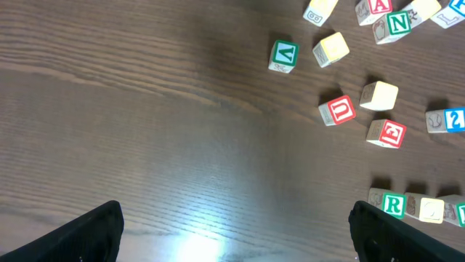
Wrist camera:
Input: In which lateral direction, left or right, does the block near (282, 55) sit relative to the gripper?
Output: I'd say right.
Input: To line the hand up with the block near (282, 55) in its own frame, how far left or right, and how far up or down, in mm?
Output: Move 62 millimetres right and 27 millimetres up.
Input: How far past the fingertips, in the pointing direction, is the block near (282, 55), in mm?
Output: 239 millimetres along the approach axis.
